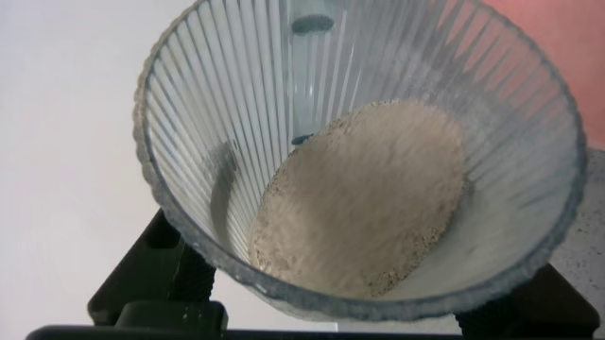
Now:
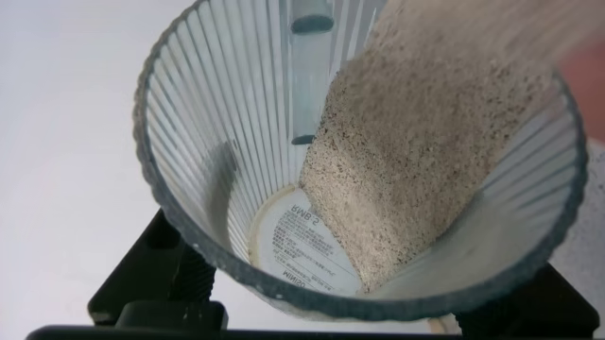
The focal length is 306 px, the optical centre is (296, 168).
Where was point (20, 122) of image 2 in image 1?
out of view
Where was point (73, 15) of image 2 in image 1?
out of view
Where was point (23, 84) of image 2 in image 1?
out of view
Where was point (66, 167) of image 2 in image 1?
out of view
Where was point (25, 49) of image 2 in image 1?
out of view
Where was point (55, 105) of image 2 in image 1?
out of view
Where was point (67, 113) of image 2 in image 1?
out of view
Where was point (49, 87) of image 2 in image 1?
out of view
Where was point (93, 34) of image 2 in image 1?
out of view
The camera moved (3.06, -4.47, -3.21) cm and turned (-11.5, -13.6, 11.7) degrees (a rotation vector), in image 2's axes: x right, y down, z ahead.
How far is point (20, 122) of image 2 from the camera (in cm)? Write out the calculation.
In image 1: out of view, so can't triangulate
Depth ≈ 36.6 cm
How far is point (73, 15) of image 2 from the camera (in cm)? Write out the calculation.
In image 1: out of view, so can't triangulate
Depth ≈ 34.3 cm
